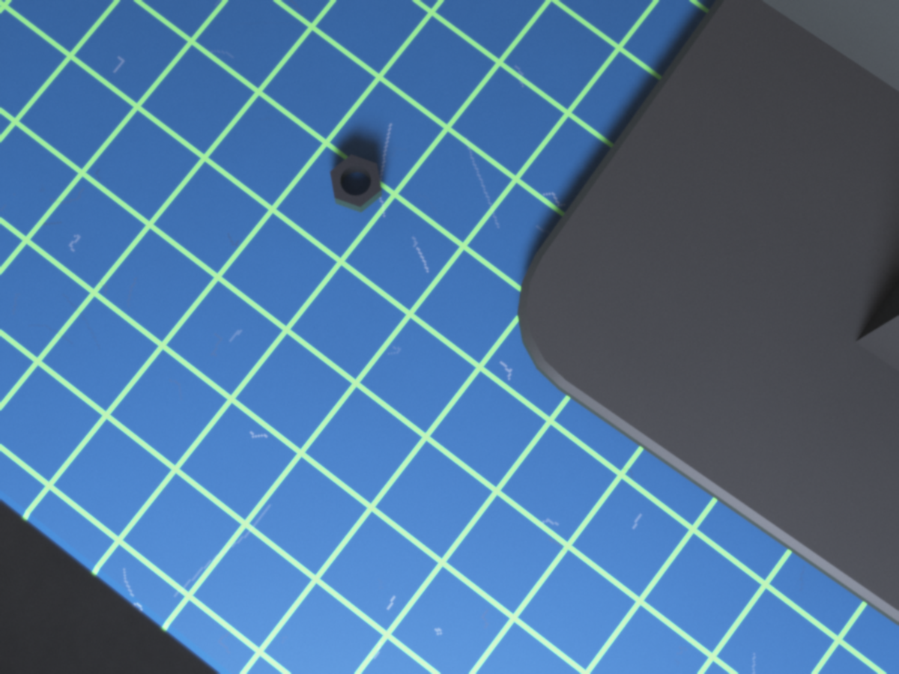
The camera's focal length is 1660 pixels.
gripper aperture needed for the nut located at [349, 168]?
1.3 cm
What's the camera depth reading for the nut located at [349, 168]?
45.0 cm
